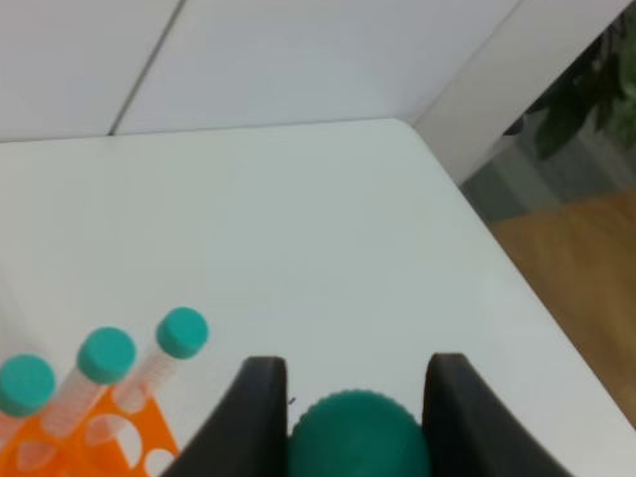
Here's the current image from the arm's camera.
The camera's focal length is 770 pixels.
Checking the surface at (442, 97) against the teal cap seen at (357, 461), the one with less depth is the teal cap seen at (357, 461).
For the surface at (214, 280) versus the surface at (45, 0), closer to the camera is the surface at (45, 0).
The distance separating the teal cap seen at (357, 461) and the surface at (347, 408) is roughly 0.8 cm.
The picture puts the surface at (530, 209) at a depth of 257.6 cm.
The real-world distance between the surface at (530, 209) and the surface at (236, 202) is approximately 216.1 cm.
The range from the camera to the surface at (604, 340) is 235.5 cm.
